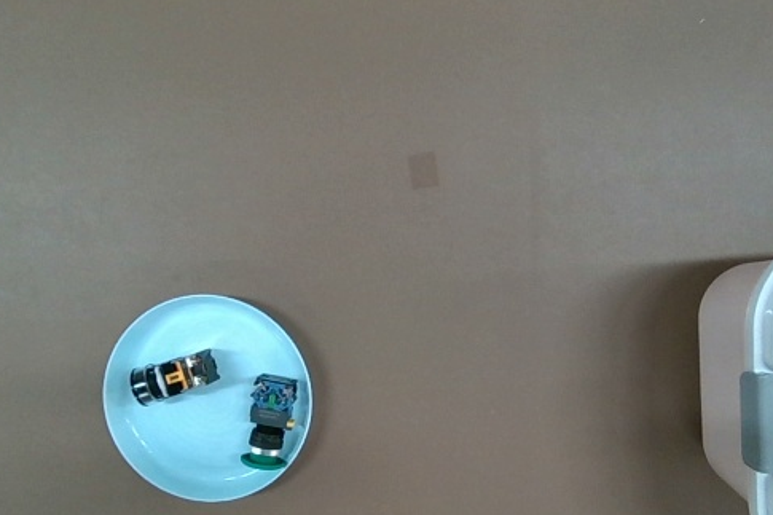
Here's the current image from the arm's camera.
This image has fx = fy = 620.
Quick one: is the blue plate under 0.1 meters wide? Return a boolean. false
How far back from the lens is the blue plate? 0.565 meters
